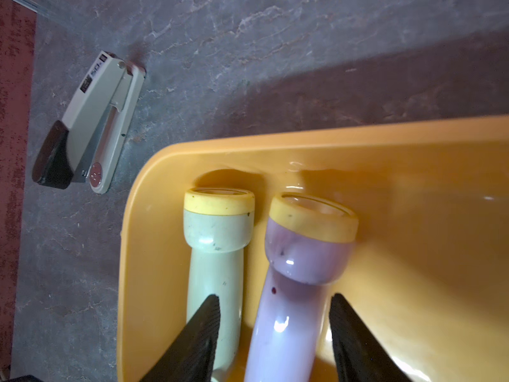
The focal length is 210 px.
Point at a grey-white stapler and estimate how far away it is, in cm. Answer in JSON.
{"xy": [89, 122], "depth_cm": 22.1}
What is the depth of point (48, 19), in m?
0.38
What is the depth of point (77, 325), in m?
0.29
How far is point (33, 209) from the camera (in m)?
0.39
